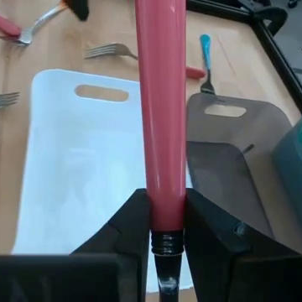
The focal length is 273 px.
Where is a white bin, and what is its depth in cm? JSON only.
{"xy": [80, 168], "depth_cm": 29.4}
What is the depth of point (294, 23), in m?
2.832
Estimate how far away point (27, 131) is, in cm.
30.2
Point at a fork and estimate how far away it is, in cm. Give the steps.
Location: (162, 109)
Opposite edges: (144, 151), (185, 151)
Size in the image = 185 - 144 = 41 px
True size: about 1.4 cm
Depth = focal length * true size / size in the image = 273 * 1.4 / 41 = 9.3 cm
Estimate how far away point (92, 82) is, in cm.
27.0
